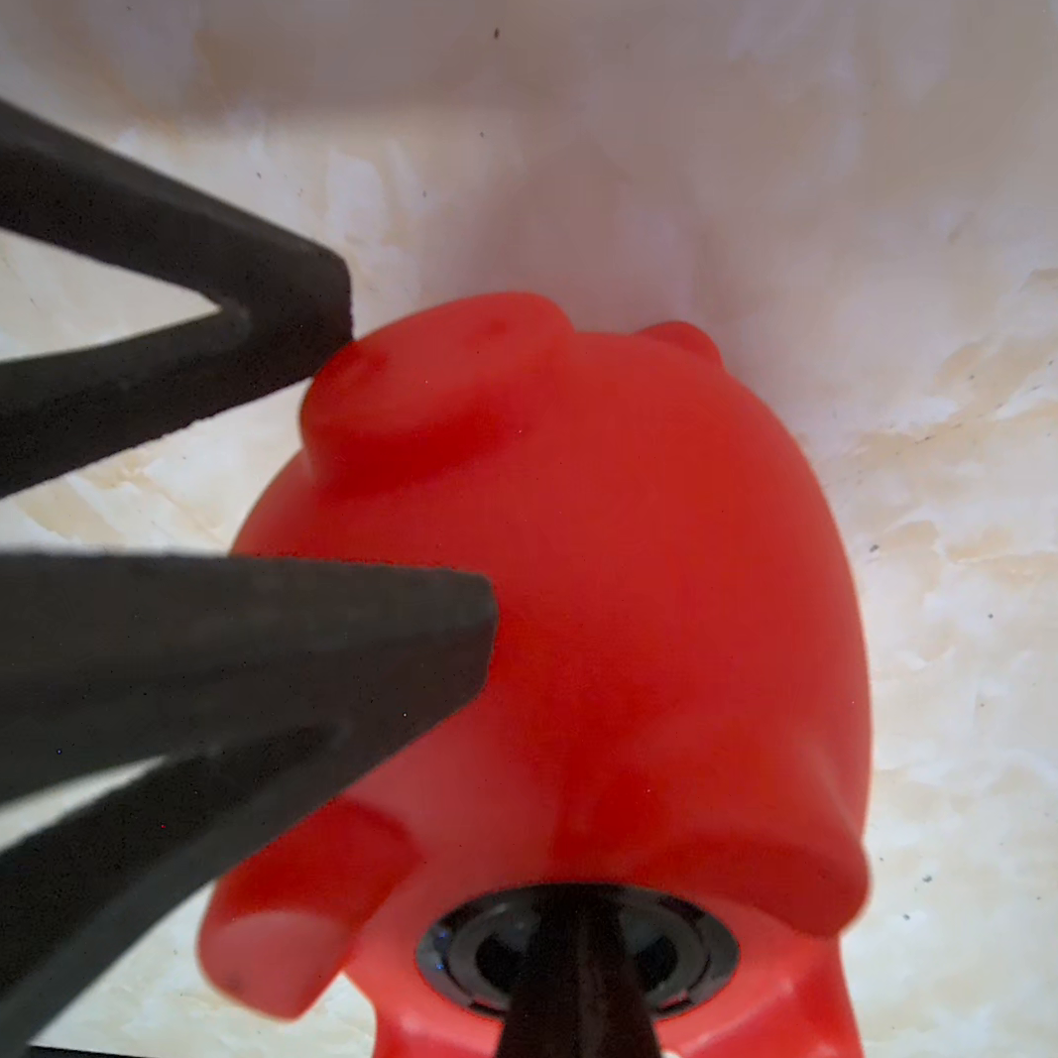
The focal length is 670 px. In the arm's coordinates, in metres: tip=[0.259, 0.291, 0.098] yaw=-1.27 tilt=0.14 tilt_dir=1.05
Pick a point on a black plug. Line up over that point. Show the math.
Black plug: at (466, 949)
Going straight down, the gripper lands at: (615, 633)
Gap right in the picture ≈ -0.014 m
Gap up in the picture ≈ 0.004 m
Picture right, in the arm's axes = (cos(yaw), sin(yaw)) = (cos(-1.27), sin(-1.27)) = (0.296, -0.955)
Picture up, in the arm's axes = (-sin(yaw), cos(yaw)) = (0.955, 0.296)
Move = gap right · picture right + gap up · picture up = -0.014 · (0.296, -0.955) + 0.004 · (0.955, 0.296) = (0.000, 0.015) m
New position = tip + move = (0.259, 0.291) + (0.000, 0.015) = (0.259, 0.306) m
Length of the move = √(0.000² + 0.015²) = 0.015 m
Already lined up (within 0.02 m)? 0.015 < 0.02, so yes
